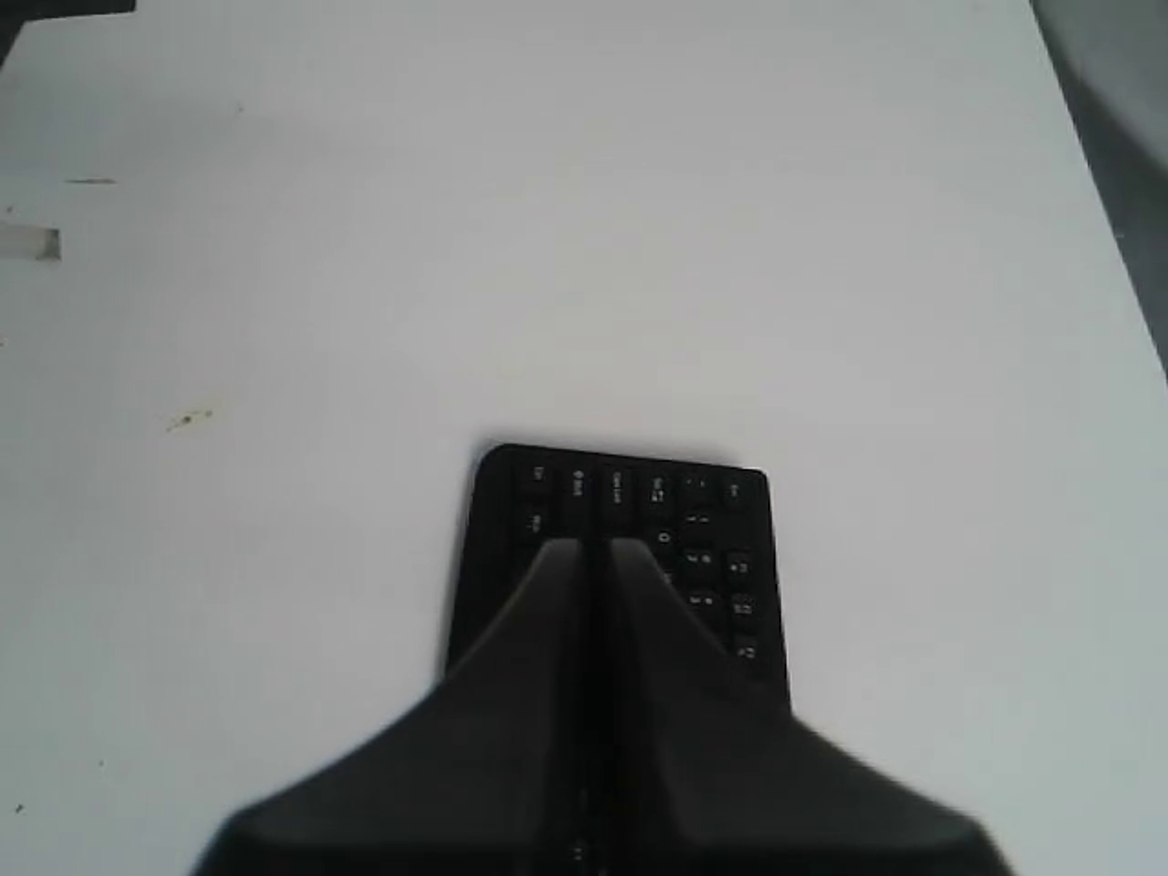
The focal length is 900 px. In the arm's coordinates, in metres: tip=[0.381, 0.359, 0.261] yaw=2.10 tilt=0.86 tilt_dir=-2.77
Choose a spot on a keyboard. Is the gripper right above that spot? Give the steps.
Keyboard: pixel (703, 530)
Going straight down, the gripper lands at: (442, 803)
Gap right in the image ≈ 0.108 m
Gap up in the image ≈ 0.116 m
Image right, in the arm's axes = (cos(yaw), sin(yaw)) = (cos(2.10), sin(2.10)) = (-0.505, 0.863)
Image up, in the arm's axes = (-sin(yaw), cos(yaw)) = (-0.863, -0.505)
Move = gap right × image right + gap up × image up = 0.108 × (-0.505, 0.863) + 0.116 × (-0.863, -0.505) = (-0.155, 0.035) m
New position = tip + move = (0.381, 0.359) + (-0.155, 0.035) = (0.226, 0.394) m
Distance to move = √((-0.155)² + 0.035²) = 0.159 m
Lined up (within 0.02 m)? 0.159 ≥ 0.02, so no
